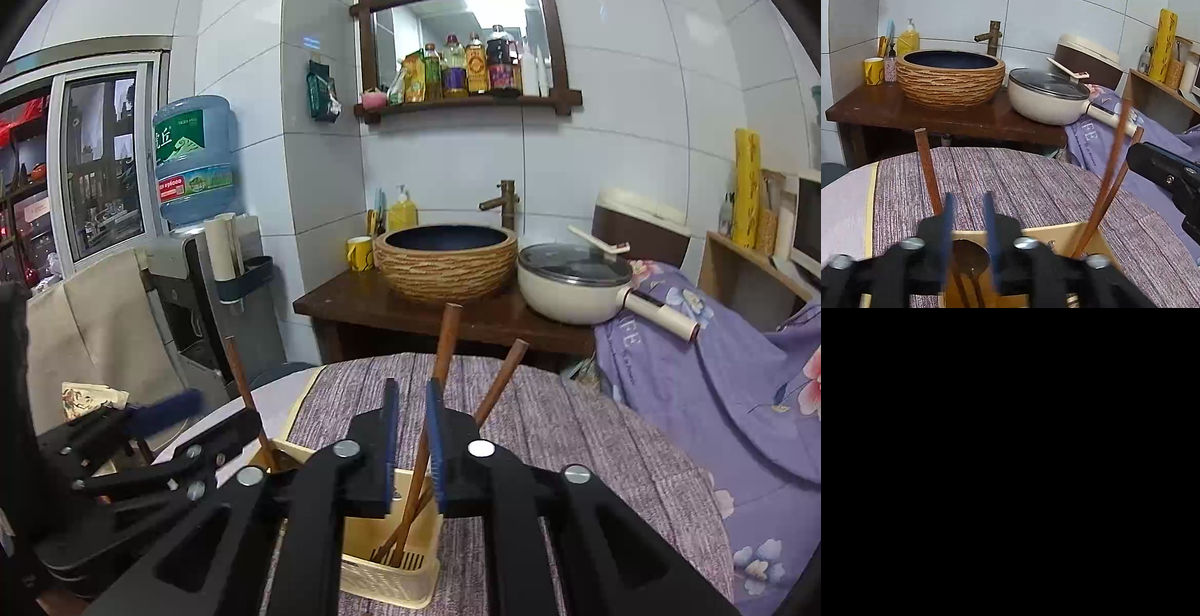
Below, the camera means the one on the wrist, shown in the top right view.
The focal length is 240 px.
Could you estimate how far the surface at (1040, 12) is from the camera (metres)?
0.917 metres.
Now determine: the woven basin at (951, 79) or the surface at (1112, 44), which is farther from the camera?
The surface at (1112, 44).
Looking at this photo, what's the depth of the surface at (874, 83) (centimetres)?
82.2 centimetres.
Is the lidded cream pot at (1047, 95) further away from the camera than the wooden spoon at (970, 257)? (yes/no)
Yes.
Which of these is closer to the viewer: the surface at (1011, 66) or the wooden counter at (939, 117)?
The wooden counter at (939, 117).
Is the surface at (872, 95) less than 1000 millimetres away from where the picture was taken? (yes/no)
Yes.
